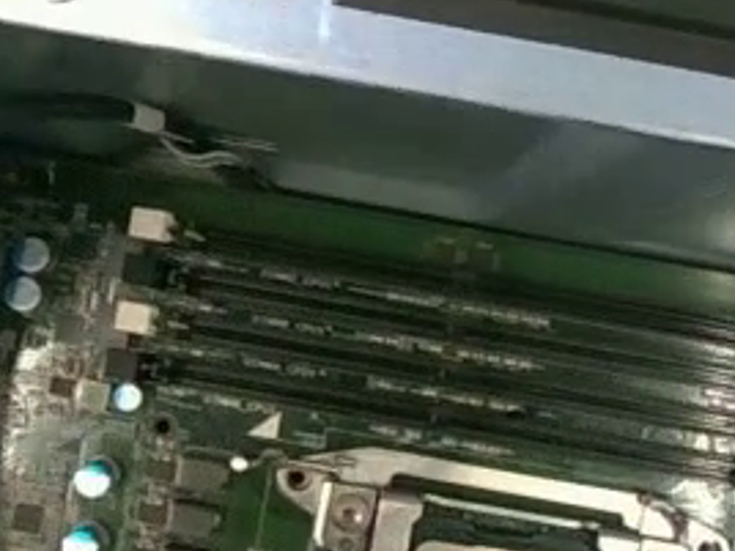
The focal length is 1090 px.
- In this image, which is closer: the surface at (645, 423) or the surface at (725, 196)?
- The surface at (725, 196)
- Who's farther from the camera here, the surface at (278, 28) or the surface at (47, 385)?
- The surface at (47, 385)
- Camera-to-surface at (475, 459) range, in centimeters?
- 24.7 cm
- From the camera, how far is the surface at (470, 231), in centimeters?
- 24.4 cm
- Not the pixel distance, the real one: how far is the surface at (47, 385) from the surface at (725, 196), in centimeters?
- 14.8 cm
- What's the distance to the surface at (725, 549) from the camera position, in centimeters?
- 24.9 cm
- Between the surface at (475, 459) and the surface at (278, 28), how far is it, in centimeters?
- 16.4 cm
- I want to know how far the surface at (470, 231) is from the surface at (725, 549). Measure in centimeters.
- 9.2 cm
